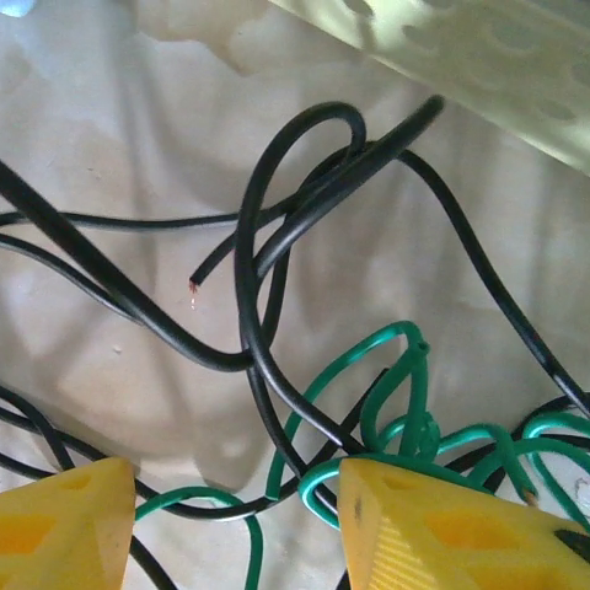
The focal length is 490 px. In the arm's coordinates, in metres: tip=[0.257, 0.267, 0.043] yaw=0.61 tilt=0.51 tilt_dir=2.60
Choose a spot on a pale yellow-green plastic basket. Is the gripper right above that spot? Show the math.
Pale yellow-green plastic basket: pixel (542, 66)
Spot straight below the gripper: (270, 435)
Gap right in the image ≈ 0.054 m
Gap up in the image ≈ 0.075 m
Image right, in the arm's axes = (cos(yaw), sin(yaw)) = (cos(0.61), sin(0.61)) = (0.820, 0.573)
Image up, in the arm's axes = (-sin(yaw), cos(yaw)) = (-0.573, 0.820)
Move = gap right × image right + gap up × image up = 0.054 × (0.820, 0.573) + 0.075 × (-0.573, 0.820) = (0.001, 0.092) m
Target = tip + move = (0.257, 0.267) + (0.001, 0.092) = (0.258, 0.359) m
Length of the move = √(0.001² + 0.092²) = 0.092 m
Lined up (within 0.02 m)? 0.092 ≥ 0.02, so no
